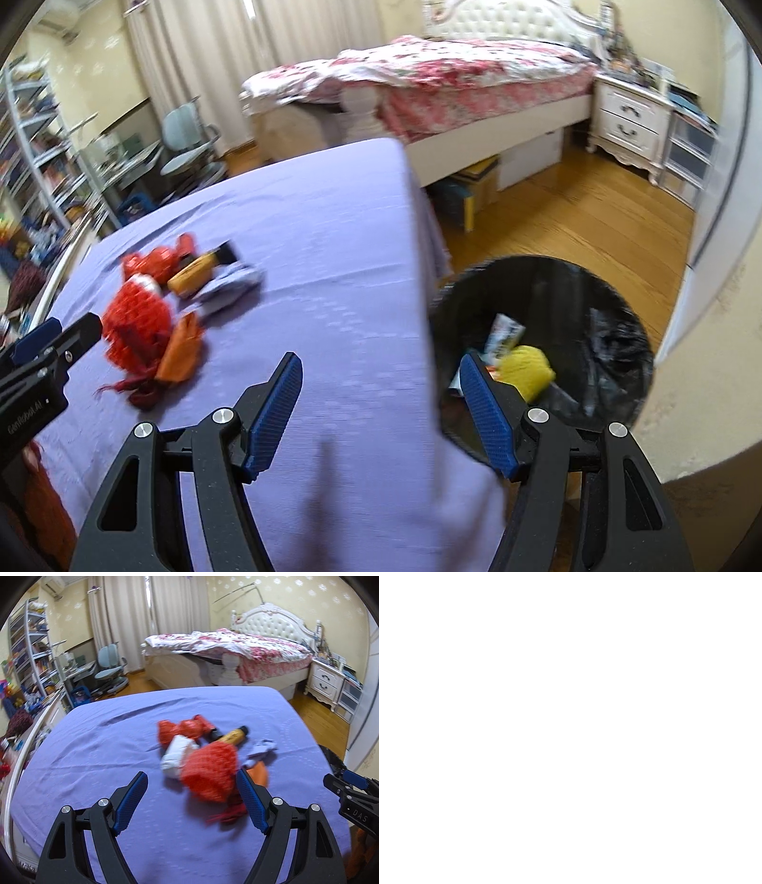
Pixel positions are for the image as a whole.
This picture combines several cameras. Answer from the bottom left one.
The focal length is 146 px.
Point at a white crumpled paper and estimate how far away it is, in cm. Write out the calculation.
Location: (176, 757)
Opposite edges: (164, 776), (189, 738)
Size in the image = √((189 - 164)² + (776 - 738)²) = 45 px
True size ≈ 6.3 cm
Depth = focal length × true size / size in the image = 146 × 6.3 / 45 = 20.4 cm
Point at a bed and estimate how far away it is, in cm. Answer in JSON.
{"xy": [237, 654], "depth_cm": 60.6}
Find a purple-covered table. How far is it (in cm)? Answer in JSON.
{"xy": [95, 754], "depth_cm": 25.2}
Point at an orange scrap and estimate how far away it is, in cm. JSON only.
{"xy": [259, 776], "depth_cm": 16.1}
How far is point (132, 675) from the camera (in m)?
2.539
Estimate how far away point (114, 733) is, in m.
0.296
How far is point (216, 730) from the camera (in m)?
0.244
